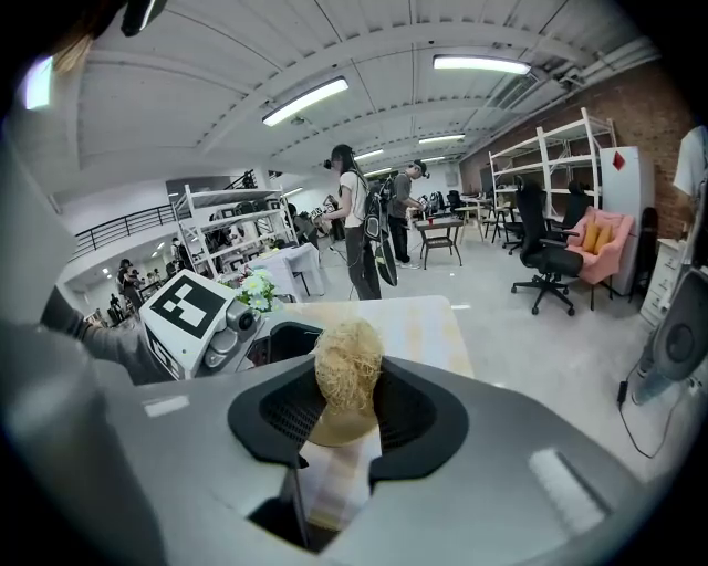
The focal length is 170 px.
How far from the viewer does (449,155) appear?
14.244 ft

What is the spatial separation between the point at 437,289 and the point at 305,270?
1707 mm

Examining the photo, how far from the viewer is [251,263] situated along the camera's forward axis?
1.916 meters

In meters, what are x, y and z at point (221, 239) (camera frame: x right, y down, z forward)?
(-2.911, -0.802, 3.098)

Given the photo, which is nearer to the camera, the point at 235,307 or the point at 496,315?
the point at 235,307

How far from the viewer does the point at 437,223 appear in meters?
2.095

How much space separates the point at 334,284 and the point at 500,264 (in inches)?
99.66

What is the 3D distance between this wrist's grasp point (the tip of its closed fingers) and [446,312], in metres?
0.304

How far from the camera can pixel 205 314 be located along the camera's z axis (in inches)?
4.83

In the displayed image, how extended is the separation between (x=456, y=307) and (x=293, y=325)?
172.0 cm

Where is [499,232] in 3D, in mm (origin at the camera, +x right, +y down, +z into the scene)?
(3250, -950, 2937)

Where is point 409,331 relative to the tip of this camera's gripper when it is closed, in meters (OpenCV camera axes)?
(0.120, 0.057, 0.205)

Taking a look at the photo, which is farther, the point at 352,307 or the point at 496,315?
the point at 496,315

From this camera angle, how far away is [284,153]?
3.387m

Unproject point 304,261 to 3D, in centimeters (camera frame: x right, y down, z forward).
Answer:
(-64.1, -18.7, 216.0)

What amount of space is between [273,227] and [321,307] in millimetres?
3749

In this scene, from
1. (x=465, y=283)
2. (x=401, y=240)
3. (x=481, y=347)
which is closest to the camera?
(x=481, y=347)

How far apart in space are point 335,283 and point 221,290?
2526mm

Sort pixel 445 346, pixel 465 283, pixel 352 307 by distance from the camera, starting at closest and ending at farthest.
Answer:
pixel 445 346 → pixel 352 307 → pixel 465 283

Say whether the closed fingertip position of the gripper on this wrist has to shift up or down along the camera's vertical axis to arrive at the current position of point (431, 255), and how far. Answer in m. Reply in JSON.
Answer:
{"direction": "up", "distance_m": 0.407}

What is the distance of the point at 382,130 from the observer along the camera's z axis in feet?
10.763

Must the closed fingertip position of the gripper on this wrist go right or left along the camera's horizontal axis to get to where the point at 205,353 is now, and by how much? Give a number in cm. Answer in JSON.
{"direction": "left", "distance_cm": 12.6}

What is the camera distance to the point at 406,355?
0.858ft

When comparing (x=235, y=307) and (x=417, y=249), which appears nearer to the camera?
(x=235, y=307)

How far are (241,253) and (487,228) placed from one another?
4.880 m

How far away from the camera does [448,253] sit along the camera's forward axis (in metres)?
2.748

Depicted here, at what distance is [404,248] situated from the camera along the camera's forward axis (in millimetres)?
2702
